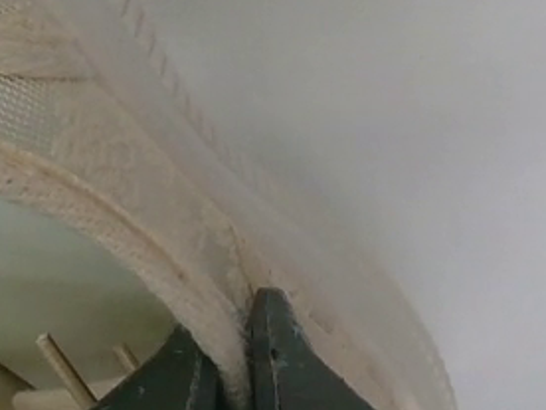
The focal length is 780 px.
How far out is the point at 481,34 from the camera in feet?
0.97

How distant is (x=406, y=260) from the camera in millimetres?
301

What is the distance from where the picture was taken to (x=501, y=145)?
0.30m

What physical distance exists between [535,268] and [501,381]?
0.157 feet

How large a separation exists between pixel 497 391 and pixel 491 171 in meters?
0.09

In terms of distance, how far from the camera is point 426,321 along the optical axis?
30.6 cm

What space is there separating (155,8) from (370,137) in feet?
0.30

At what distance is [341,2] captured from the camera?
0.28m

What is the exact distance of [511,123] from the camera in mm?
304

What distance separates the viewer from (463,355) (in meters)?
0.31

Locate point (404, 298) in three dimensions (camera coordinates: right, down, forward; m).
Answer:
(0.051, 0.036, 0.303)

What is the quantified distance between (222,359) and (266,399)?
0.01m

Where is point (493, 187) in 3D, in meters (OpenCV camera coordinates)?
(0.087, -0.007, 0.306)

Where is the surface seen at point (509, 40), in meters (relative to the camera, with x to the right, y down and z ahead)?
(0.091, -0.063, 0.300)

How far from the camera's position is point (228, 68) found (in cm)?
27.7

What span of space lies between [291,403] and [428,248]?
0.22 m

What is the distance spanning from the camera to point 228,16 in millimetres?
275

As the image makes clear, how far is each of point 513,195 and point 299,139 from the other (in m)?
0.09
